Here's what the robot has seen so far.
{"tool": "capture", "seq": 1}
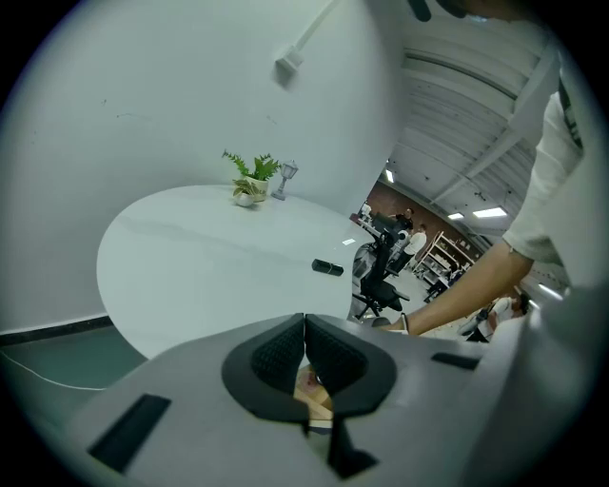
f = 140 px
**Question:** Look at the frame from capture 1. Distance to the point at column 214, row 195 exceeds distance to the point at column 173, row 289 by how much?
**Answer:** ~10.4 inches

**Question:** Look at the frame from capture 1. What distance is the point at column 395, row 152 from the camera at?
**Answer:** ~119.1 inches

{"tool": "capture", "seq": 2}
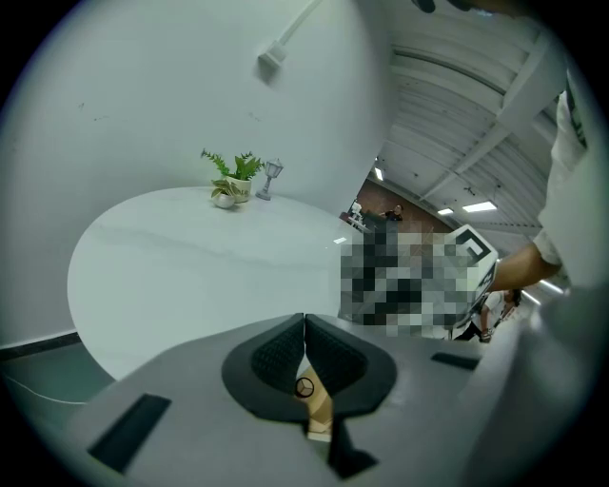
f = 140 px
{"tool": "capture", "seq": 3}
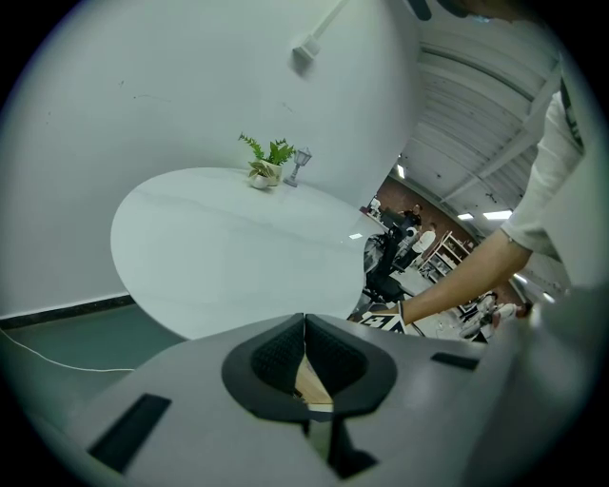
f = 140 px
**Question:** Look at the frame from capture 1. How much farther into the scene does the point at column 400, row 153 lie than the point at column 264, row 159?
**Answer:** ~97.0 inches

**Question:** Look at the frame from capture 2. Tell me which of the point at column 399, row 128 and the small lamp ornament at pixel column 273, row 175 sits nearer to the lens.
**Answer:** the small lamp ornament at pixel column 273, row 175

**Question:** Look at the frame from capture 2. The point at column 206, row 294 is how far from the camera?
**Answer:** ~6.3 inches

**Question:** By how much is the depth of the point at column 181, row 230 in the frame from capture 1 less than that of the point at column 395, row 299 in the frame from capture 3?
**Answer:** 50.7 inches

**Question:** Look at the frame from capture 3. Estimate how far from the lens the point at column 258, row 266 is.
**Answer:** ~7.4 inches

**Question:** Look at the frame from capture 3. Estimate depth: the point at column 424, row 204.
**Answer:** ~152.5 inches

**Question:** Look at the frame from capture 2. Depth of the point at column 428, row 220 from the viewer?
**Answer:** ~163.3 inches

